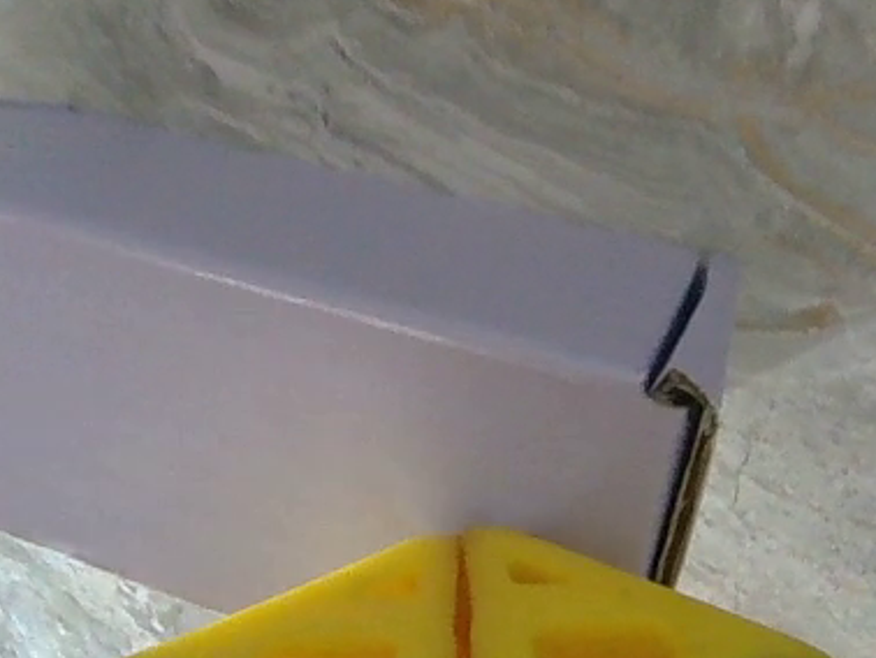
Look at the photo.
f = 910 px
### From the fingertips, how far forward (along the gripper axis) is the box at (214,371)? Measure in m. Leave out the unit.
0.017

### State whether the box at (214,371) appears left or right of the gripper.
left

